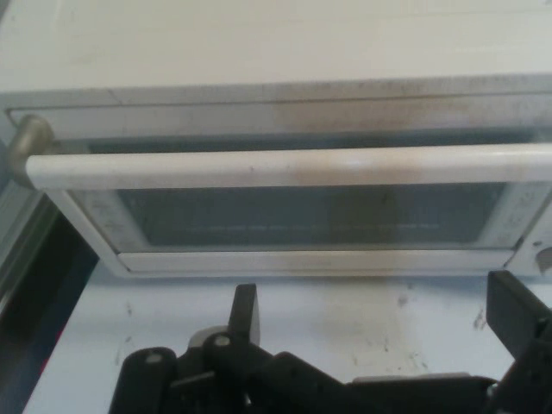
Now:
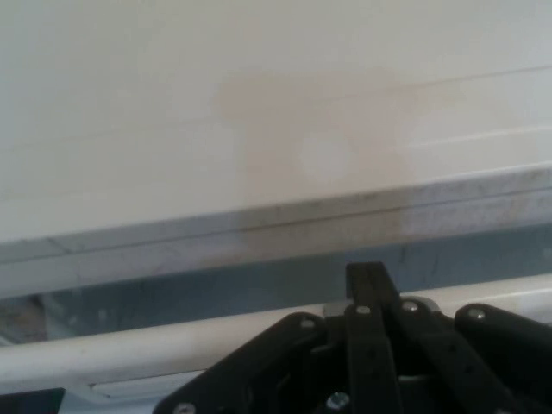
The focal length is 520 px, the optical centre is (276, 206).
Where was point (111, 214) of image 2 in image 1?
[151, 78]
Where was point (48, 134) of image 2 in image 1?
[114, 27]
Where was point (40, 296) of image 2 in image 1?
[95, 147]
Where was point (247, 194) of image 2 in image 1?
[243, 75]
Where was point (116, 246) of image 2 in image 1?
[152, 103]
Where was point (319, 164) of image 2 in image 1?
[295, 61]
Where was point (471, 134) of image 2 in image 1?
[402, 51]
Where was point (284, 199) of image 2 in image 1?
[267, 80]
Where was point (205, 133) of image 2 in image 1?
[221, 35]
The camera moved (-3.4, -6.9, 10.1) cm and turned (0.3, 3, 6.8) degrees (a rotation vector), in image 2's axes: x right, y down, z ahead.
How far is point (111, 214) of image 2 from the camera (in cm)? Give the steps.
Same point in image 1: (151, 78)
Lens distortion: small
Corrected for the turn = (151, 78) rotated by (-0.3, -3, -6.8) degrees = (108, 97)
Disparity in y = 97 − 214 = -117 px
Pixels from centre = 97 − 206 = -109 px
Depth = (focal length × move down − pixels from centre × move ahead) / disparity = (520 × (-6.9) − (-109) × 10.1) / (-117) = (-3588 − (-1100.9)) / (-117) = -2487.1 / (-117) = 21.3 cm
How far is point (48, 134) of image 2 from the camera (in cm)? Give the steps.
Same point in image 1: (114, 27)
Lens distortion: small
Corrected for the turn = (114, 27) rotated by (-0.3, -3, -6.8) degrees = (64, 49)
Disparity in y = 49 − 134 = -85 px
Pixels from centre = 49 − 206 = -157 px
Depth = (focal length × move down − pixels from centre × move ahead) / disparity = (520 × (-6.9) − (-157) × 10.1) / (-85) = (-3588 − (-1585.7)) / (-85) = -2002.3 / (-85) = 23.6 cm
